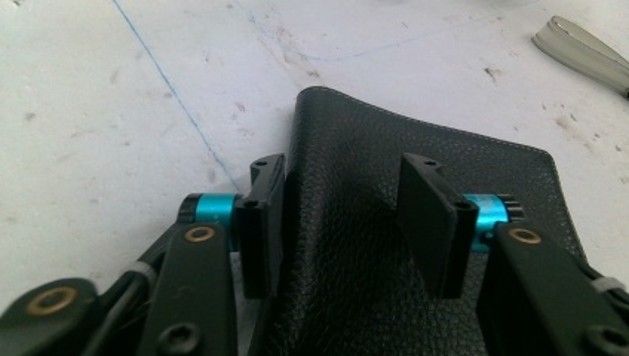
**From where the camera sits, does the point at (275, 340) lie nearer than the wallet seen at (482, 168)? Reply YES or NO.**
YES

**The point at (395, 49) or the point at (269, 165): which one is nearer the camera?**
the point at (269, 165)

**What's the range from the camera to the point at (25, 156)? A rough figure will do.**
10 cm

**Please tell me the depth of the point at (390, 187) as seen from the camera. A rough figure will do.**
10 cm

